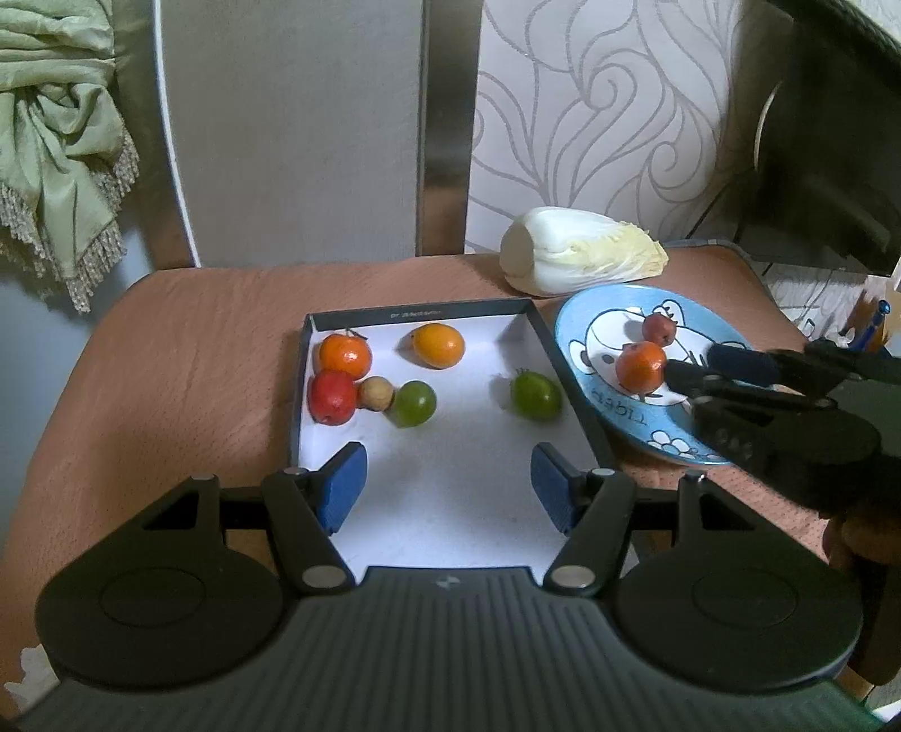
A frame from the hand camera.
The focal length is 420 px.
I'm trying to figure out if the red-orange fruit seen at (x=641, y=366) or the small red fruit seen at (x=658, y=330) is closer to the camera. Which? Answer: It's the red-orange fruit.
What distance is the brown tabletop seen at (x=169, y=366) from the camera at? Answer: I'd estimate 29.2 cm.
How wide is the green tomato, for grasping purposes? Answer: 3.6 cm
